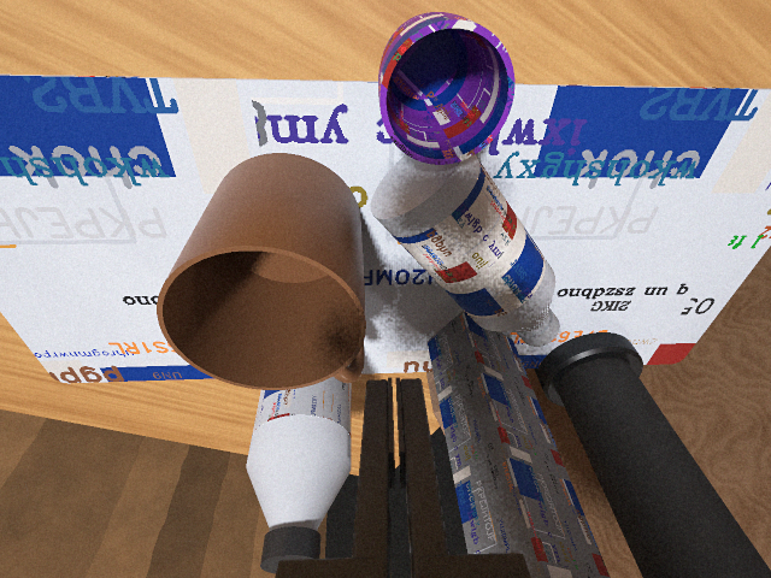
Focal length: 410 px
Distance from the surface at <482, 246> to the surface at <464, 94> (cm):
7.7
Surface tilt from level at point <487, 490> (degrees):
90
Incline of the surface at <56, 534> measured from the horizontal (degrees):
90
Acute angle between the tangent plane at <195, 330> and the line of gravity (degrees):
0
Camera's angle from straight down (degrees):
40
